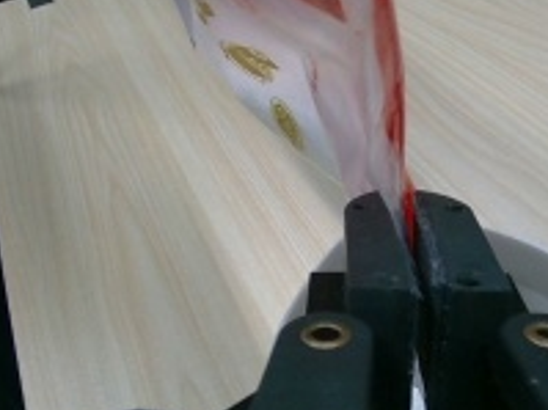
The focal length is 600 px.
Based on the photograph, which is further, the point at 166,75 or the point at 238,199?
the point at 166,75

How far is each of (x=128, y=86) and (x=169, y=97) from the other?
1.49 inches

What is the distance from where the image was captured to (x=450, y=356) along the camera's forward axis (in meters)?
0.076

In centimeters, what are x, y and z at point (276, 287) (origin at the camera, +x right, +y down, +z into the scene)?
(0.2, 4.0, 29.1)

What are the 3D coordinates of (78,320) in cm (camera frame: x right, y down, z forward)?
(-9.2, 5.6, 30.2)

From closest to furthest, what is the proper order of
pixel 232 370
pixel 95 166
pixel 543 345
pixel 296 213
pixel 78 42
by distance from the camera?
pixel 543 345
pixel 232 370
pixel 296 213
pixel 95 166
pixel 78 42

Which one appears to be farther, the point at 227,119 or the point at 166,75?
the point at 166,75

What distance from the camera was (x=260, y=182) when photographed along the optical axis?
34.6cm

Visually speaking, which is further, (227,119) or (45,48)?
(45,48)

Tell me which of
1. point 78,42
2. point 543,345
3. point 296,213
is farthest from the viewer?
point 78,42

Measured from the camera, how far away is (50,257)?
13.19 inches

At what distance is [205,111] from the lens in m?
0.404

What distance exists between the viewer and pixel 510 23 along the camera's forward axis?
417 mm

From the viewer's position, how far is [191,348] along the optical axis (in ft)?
0.910

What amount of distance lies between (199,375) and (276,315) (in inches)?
1.69

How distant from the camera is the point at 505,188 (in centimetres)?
30.7

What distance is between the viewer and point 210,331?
0.924ft

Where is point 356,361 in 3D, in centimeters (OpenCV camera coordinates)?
(0.9, 1.7, 6.6)

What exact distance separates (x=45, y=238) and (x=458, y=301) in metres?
0.310

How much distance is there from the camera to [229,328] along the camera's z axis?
0.919 feet

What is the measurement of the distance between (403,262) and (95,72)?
421 mm

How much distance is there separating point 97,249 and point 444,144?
0.201 metres

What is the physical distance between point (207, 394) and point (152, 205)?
5.02 inches
